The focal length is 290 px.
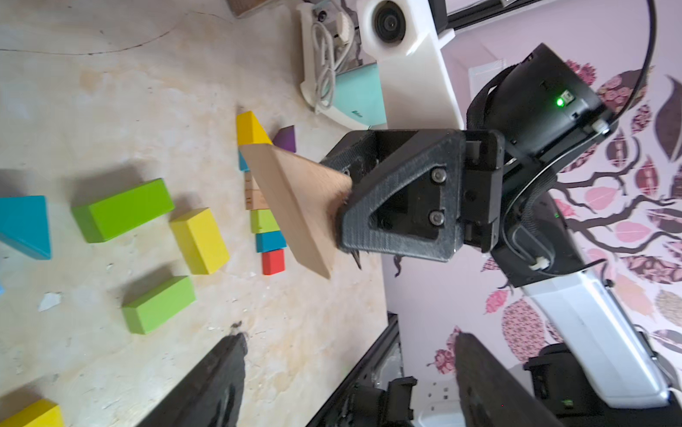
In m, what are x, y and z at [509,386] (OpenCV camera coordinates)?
(0.041, 0.039, 0.074)

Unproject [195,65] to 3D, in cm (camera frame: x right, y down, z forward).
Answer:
(-17.5, -16.8, 33.7)

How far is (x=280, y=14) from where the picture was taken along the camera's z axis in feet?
1.618

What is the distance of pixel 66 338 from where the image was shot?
0.754ft

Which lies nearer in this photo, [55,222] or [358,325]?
[55,222]

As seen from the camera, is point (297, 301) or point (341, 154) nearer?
point (341, 154)

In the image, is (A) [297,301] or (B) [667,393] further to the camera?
(A) [297,301]

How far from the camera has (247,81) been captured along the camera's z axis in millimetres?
411

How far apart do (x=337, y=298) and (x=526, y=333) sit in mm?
493

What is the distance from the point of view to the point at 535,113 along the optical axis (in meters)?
0.191

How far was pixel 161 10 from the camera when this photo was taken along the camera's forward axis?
0.995 feet

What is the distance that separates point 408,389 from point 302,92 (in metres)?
0.526

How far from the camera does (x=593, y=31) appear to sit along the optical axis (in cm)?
61.9

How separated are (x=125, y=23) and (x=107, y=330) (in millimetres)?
265

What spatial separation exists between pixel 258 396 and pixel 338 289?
0.785 ft

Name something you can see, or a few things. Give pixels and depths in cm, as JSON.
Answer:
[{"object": "tan block", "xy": [290, 203], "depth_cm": 10.6}]

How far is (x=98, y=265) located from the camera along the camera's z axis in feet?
0.815

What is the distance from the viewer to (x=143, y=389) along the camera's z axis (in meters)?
0.276
